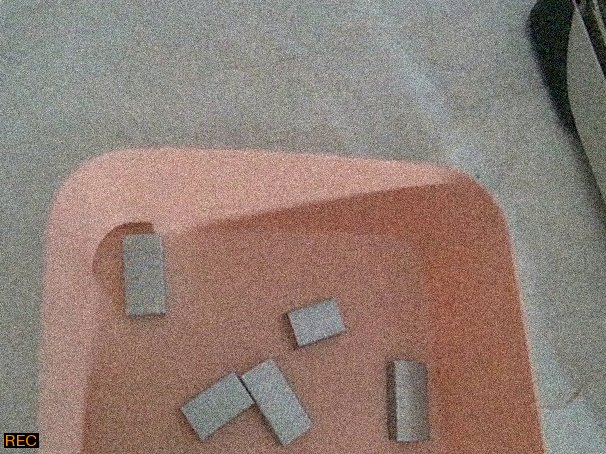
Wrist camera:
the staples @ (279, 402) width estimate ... 1.1 cm
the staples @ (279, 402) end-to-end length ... 2.5 cm
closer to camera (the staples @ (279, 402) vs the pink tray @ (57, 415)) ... the pink tray
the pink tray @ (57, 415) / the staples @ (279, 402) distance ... 6.5 cm
